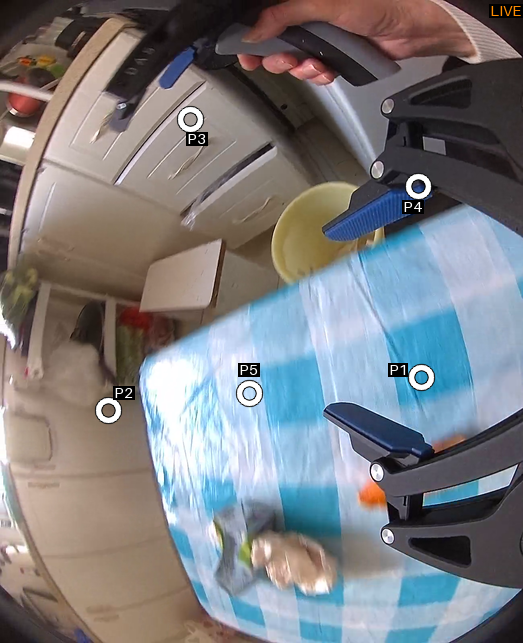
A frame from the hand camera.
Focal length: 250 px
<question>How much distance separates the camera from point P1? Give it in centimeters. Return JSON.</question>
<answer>{"value_cm": 14}</answer>
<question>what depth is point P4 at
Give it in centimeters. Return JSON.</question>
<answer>{"value_cm": 5}</answer>
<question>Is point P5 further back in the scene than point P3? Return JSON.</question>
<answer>{"value": false}</answer>
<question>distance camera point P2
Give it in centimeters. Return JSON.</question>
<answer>{"value_cm": 84}</answer>
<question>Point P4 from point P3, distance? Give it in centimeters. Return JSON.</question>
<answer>{"value_cm": 53}</answer>
